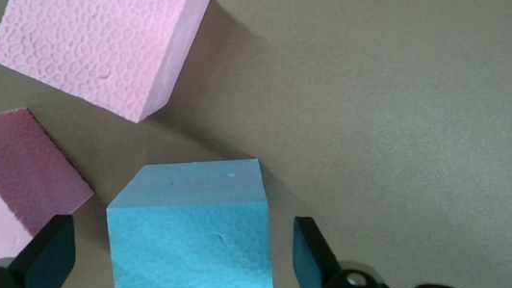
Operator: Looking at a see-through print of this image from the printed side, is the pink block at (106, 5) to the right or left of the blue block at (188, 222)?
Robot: left
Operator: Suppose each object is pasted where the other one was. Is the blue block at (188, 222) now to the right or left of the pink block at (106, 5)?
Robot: left
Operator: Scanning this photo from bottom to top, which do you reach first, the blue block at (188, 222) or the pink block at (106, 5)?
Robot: the blue block
